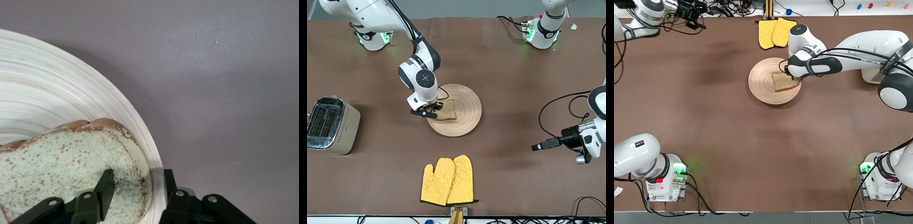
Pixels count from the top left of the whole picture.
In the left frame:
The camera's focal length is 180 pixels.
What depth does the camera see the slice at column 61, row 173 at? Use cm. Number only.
14.8
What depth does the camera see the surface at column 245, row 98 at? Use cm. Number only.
20.9
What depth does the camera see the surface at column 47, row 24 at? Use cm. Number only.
17.5
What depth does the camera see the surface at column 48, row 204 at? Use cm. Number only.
10.4
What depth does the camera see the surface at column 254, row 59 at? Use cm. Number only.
20.3
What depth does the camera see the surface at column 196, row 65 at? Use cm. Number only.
19.7
